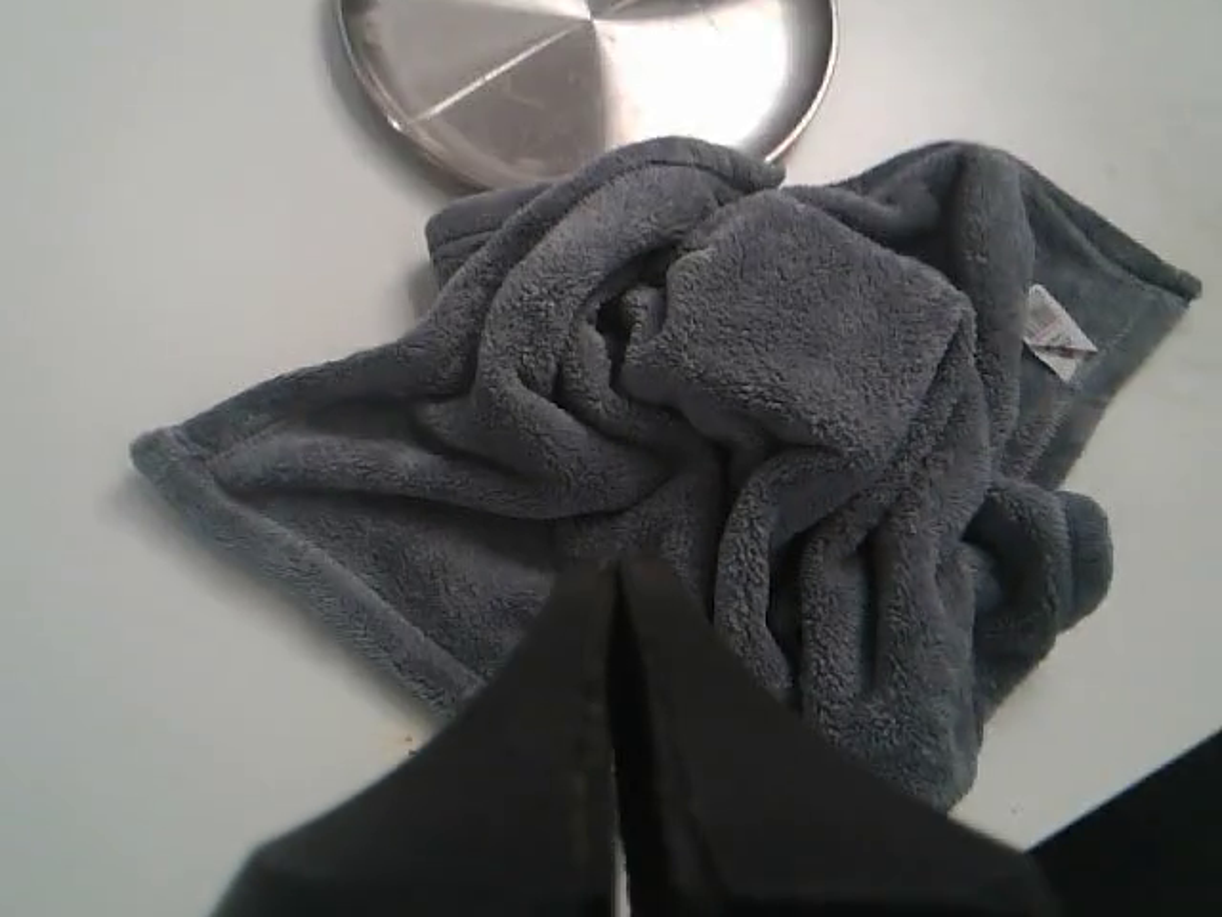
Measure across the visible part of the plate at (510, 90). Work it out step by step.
Real size ≈ 23.1 cm
Opposite edges: (367, 93), (823, 93)
Apparent size = 823 - 367 = 456 px
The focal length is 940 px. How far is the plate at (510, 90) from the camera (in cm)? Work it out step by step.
Depth = focal length · real size / apparent size = 940 · 23.1 / 456 = 47.6 cm
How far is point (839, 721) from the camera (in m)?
0.340
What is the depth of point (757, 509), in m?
0.351
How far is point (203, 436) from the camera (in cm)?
39.2
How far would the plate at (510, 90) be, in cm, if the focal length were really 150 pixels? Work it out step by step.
Depth = focal length · real size / apparent size = 150 · 23.1 / 456 = 7.6 cm
